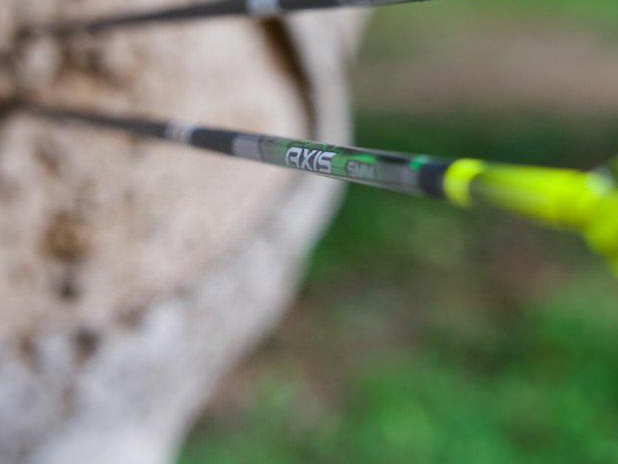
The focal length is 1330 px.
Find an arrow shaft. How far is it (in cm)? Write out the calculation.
Position in the image: (377, 167)
Edge pixels: (16, 107), (593, 199)
Apparent size = sqrt((593 - 16)^2 + (199 - 107)^2) = 584 px
True size ≈ 16.0 cm
Depth = focal length * true size / apparent size = 1330 * 16.0 / 584 = 36.4 cm
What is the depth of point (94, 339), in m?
0.456
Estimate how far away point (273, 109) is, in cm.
49.7
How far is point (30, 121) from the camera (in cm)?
45.6
